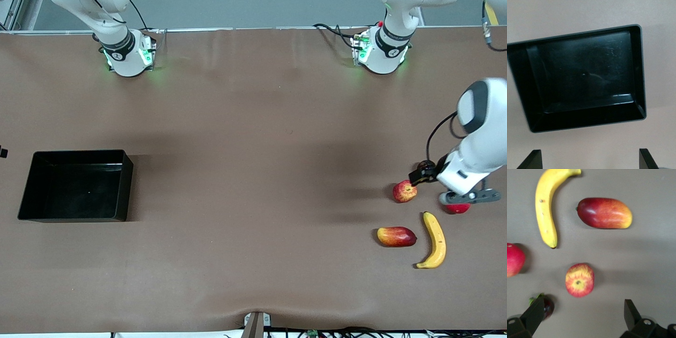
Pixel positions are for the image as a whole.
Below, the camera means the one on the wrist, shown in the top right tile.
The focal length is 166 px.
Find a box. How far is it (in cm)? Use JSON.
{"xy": [640, 74], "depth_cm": 42.5}
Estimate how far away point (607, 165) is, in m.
0.615
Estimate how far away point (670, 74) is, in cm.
49.6
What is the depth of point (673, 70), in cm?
49.2
